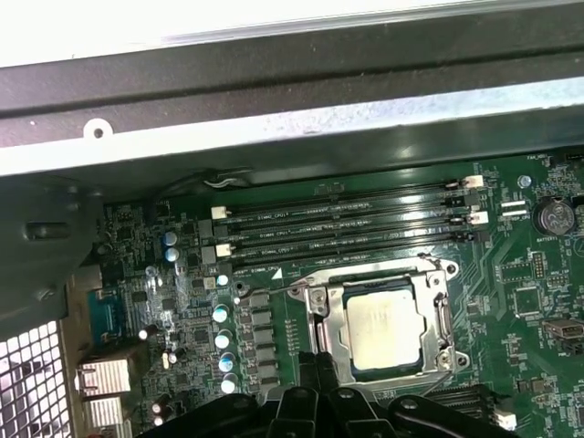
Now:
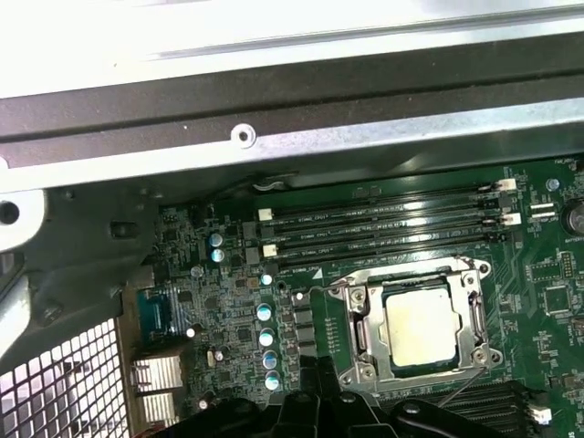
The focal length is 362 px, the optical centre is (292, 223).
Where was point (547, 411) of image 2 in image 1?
[512, 416]
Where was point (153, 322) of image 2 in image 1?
[105, 323]
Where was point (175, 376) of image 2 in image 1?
[123, 380]
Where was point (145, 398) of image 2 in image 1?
[92, 402]
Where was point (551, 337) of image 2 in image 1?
[521, 339]
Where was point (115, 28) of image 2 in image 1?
[70, 17]
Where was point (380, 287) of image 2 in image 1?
[341, 288]
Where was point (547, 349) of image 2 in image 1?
[516, 352]
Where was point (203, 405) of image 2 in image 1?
[157, 409]
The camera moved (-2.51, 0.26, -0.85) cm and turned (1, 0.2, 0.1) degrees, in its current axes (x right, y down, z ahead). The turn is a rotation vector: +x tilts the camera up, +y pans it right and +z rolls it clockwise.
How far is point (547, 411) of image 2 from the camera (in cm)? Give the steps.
Match in image 1: (512, 416)
Lens distortion: small
Corrected for the turn = (512, 416) rotated by (-1, -0.2, -0.1) degrees = (513, 423)
Parallax in x = 513 - 547 = -34 px
Pixels from centre = 513 - 292 = 221 px
Depth = (focal length × move right - pixels from centre × move ahead) / parallax = (362 × (-2.51) - 221 × (-0.85)) / (-34) = (-908.62 - (-187.85)) / (-34) = -720.77 / (-34) = 21.2 cm
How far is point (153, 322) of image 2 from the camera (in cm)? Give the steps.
Match in image 1: (105, 323)
Lens distortion: small
Corrected for the turn = (105, 323) rotated by (-1, -0.2, -0.1) degrees = (103, 330)
Parallax in x = 103 - 153 = -50 px
Pixels from centre = 103 - 292 = -189 px
Depth = (focal length × move right - pixels from centre × move ahead) / parallax = (362 × (-2.51) - (-189) × (-0.85)) / (-50) = (-908.62 - 160.65) / (-50) = -1069.27 / (-50) = 21.4 cm
